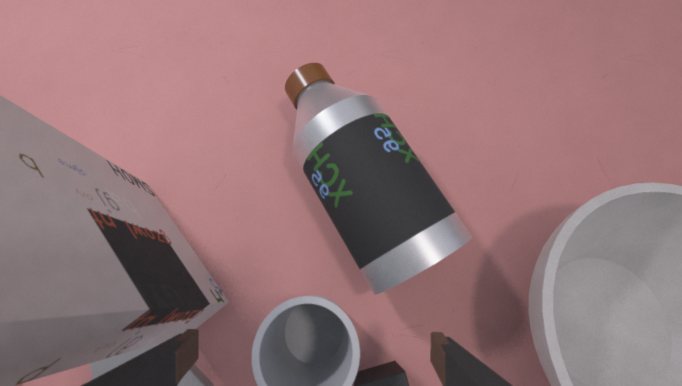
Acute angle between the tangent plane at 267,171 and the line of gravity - 90°
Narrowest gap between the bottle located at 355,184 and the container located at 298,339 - 18 mm
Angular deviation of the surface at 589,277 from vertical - 90°
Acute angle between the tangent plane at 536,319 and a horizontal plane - 73°
